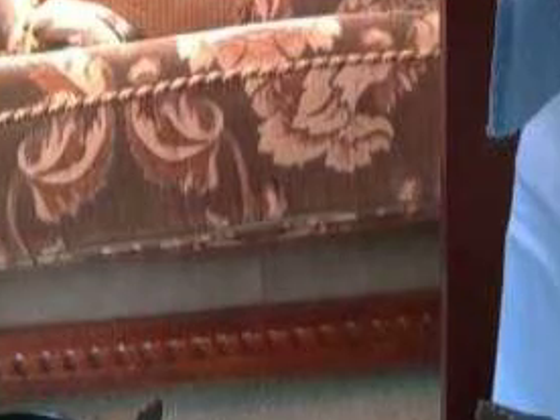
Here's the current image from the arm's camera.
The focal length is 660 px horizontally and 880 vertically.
Depth estimate for pixel [74, 396], please. Measure in cm. Leave out the unit.

103.4

Estimate the camera's range to pixel [418, 412]. Measure in cm. Leave out the unit.

103.3

how far between pixel [356, 264] and pixel [467, 203]
Measure in cm. Leave out the unit.

40.3

Which of pixel [356, 264] and pixel [467, 203] is at the front, depth-wise?

pixel [467, 203]

Please tell me the depth of pixel [360, 94] as seen from the camera. Measure in cm. Leave out the unit.

89.4

